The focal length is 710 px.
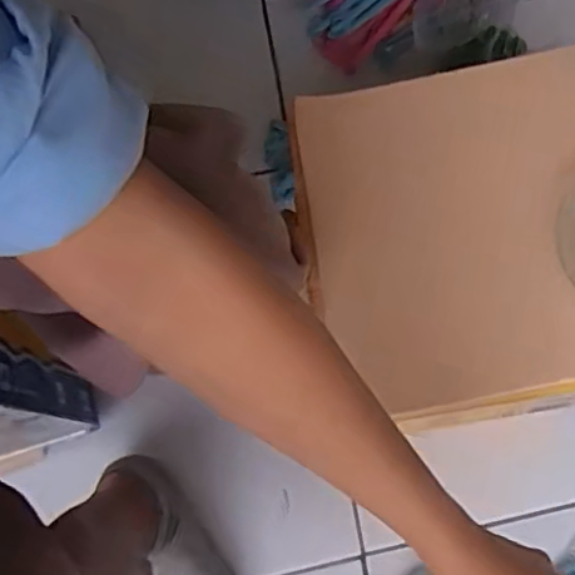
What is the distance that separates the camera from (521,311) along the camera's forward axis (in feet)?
1.530

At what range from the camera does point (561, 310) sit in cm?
45.4

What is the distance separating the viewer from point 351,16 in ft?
2.543

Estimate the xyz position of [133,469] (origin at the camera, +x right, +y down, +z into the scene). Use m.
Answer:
(-0.127, 0.153, 0.655)

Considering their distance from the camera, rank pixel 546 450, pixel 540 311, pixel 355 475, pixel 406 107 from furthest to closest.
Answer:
pixel 546 450, pixel 406 107, pixel 540 311, pixel 355 475

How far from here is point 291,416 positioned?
31.4 cm

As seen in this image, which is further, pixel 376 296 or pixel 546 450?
pixel 546 450

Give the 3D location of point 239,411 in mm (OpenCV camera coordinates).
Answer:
(-19, 52, 320)

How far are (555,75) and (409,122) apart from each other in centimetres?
11.4

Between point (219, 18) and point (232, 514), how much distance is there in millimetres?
558

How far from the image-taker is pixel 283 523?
0.685 meters

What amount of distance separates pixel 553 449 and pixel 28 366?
461 millimetres

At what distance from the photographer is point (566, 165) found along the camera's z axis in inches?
18.59

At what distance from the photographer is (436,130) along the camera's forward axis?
507 mm

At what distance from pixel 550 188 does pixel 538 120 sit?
2.13 inches

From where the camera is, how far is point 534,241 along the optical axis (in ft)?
1.557

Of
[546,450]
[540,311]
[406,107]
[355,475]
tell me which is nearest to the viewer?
[355,475]

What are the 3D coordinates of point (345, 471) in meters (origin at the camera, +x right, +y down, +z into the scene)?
(0.028, 0.084, 0.340)

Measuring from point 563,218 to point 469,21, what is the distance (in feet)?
1.196

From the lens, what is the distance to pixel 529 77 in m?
0.494

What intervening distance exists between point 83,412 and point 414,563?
31.9cm
